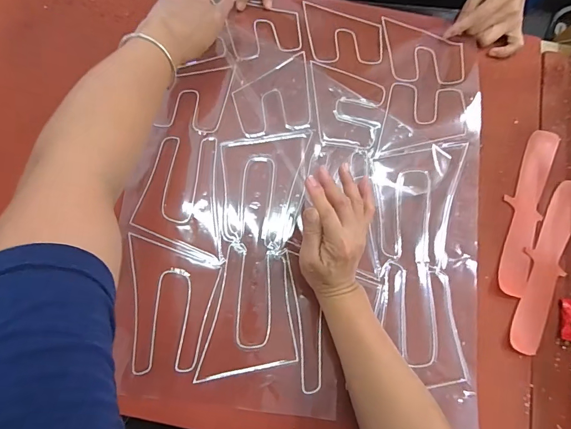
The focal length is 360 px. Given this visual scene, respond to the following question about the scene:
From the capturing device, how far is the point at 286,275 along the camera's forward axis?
1.453 ft

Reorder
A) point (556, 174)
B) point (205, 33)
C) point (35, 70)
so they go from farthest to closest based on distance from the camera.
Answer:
1. point (556, 174)
2. point (35, 70)
3. point (205, 33)

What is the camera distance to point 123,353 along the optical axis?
15.12 inches

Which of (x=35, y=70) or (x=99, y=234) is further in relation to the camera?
(x=35, y=70)

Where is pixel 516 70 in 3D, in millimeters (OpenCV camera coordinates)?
(314, -198, 563)

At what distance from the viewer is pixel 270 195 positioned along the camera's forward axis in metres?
0.462

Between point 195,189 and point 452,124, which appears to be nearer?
point 195,189

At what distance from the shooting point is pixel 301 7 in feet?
1.775

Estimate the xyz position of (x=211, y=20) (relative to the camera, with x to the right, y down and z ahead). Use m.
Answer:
(-0.088, -0.221, 0.418)

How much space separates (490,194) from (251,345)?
357 mm

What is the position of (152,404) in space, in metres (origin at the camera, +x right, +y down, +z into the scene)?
(-0.149, 0.213, 0.378)

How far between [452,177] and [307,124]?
0.194 meters

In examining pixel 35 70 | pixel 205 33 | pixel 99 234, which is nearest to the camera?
pixel 99 234

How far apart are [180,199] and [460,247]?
0.352m

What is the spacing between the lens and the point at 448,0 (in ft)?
2.371

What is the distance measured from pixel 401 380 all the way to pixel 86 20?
0.603m

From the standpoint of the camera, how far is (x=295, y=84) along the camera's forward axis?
50.3 centimetres

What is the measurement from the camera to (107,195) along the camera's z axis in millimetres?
251

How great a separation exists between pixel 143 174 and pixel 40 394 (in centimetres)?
33.7

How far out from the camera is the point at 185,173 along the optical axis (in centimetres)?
45.8

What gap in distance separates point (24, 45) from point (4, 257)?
0.427 metres

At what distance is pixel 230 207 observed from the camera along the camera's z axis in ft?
1.485

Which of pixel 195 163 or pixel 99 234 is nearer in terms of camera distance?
pixel 99 234
